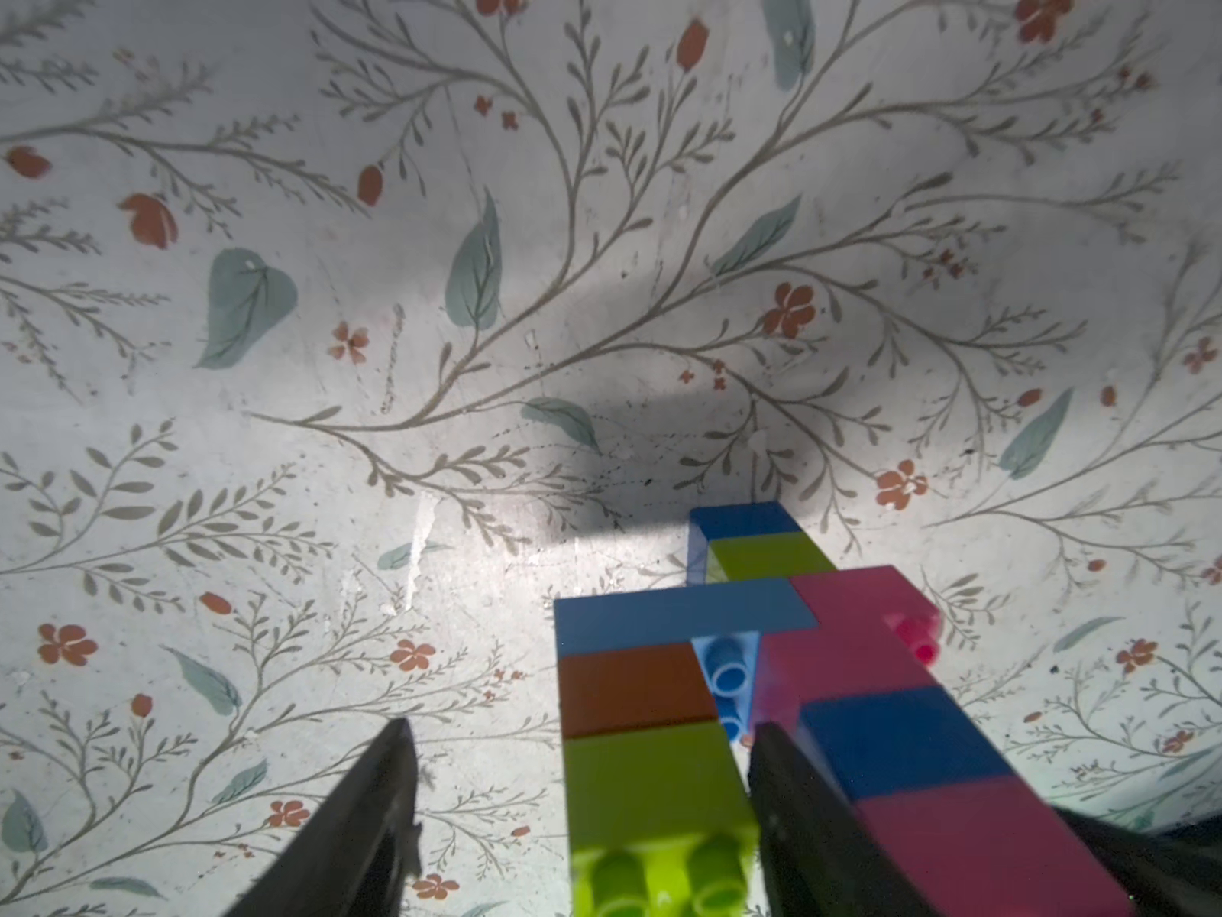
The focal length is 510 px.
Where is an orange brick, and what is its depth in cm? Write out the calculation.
Pixel: (622, 689)
Endpoints: (560, 698), (704, 679)
Apparent size = √((704 − 560)² + (698 − 679)²) = 145 px
Actual size ≈ 3.0 cm
Distance from the camera = focal length × actual size ÷ apparent size = 510 × 3.0 ÷ 145 = 10.6 cm
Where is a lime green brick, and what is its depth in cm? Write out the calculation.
Pixel: (662, 823)
Endpoints: (569, 829), (754, 817)
Apparent size = √((754 − 569)² + (829 − 817)²) = 185 px
Actual size ≈ 3.0 cm
Distance from the camera = focal length × actual size ÷ apparent size = 510 × 3.0 ÷ 185 = 8.3 cm
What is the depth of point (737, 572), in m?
0.14
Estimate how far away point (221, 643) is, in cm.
16.8
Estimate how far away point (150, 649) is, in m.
0.17
